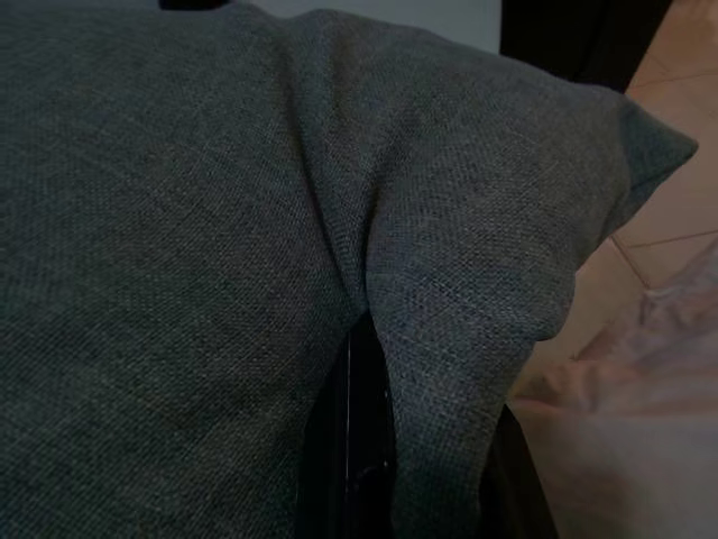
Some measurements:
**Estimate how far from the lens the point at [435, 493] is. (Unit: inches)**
Around 2.5 in

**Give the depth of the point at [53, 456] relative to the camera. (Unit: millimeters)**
Around 67 mm

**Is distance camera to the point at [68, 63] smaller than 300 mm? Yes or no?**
Yes

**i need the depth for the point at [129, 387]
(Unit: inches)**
Around 2.9 in

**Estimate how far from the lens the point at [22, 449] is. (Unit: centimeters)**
Around 6.7 cm

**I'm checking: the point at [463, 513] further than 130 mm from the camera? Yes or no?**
No

